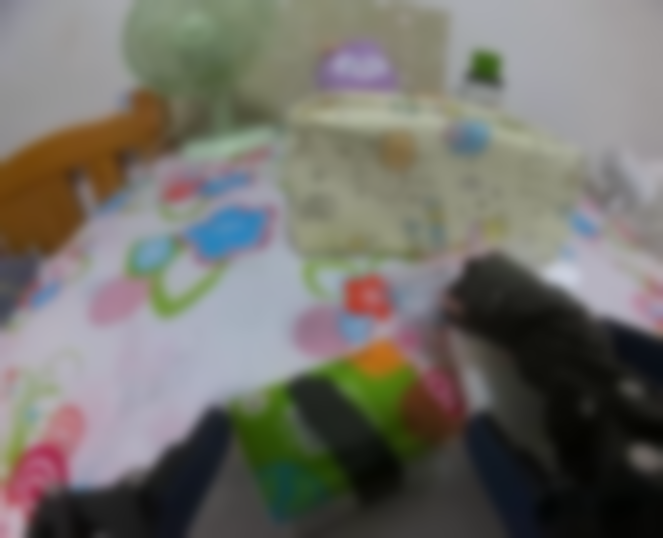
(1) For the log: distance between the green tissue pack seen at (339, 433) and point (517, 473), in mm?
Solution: 57 millimetres
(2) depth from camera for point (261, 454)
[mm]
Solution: 90 millimetres
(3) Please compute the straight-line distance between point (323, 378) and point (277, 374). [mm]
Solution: 40 millimetres
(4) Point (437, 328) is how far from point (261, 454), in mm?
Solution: 115 millimetres
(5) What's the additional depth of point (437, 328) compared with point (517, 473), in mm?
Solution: 110 millimetres
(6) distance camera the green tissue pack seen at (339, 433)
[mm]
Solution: 95 millimetres
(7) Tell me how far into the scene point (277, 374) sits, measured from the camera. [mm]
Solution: 145 millimetres
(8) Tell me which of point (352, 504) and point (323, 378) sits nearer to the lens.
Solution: point (352, 504)
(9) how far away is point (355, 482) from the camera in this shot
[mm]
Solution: 83 millimetres
